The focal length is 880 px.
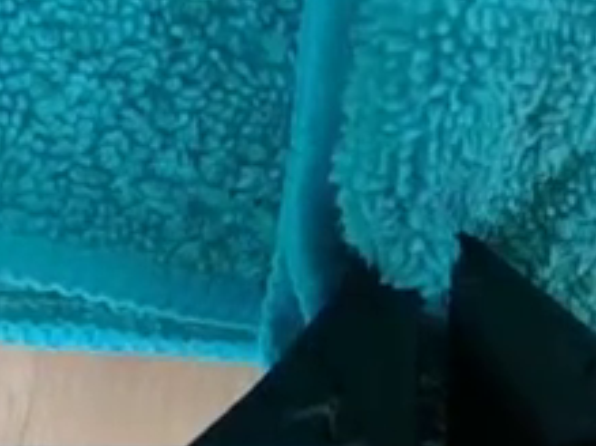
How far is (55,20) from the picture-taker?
96 mm

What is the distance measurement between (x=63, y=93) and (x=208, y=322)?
3.1 centimetres

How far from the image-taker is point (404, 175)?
94mm

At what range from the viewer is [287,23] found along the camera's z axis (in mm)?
100

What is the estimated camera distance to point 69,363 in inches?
4.23

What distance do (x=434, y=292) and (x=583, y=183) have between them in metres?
0.024

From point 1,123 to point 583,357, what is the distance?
0.065 m

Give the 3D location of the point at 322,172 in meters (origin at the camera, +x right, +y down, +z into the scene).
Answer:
(0.003, -0.006, 0.099)

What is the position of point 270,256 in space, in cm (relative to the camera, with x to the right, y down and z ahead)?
(-0.3, 0.4, 10.6)

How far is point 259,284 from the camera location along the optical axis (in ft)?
0.347

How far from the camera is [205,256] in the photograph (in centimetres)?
10.4

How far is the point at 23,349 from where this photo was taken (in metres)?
0.106

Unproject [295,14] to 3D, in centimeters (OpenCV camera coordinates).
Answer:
(0.0, -2.4, 10.0)

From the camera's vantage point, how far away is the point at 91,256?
0.101 m

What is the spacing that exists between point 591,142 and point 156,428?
0.063 meters

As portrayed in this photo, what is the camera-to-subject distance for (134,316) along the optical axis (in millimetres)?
106
